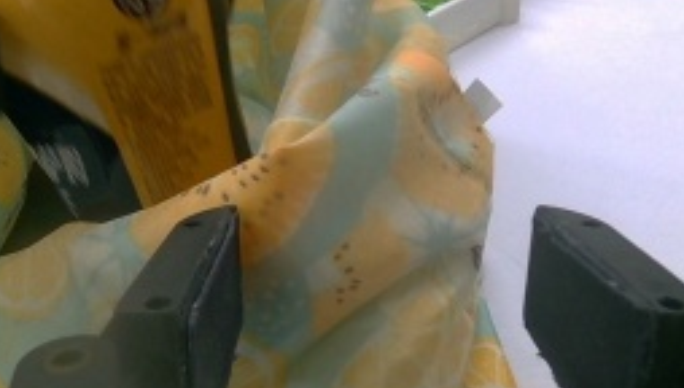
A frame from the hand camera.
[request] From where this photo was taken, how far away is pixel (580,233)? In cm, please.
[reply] 9.2 cm.
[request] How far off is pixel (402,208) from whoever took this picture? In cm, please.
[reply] 13.3 cm.
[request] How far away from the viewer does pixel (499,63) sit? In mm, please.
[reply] 392 mm.
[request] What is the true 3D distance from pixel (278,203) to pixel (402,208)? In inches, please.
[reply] 1.2 in.
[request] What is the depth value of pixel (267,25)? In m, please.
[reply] 0.196 m.
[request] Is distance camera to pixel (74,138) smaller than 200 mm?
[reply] Yes.
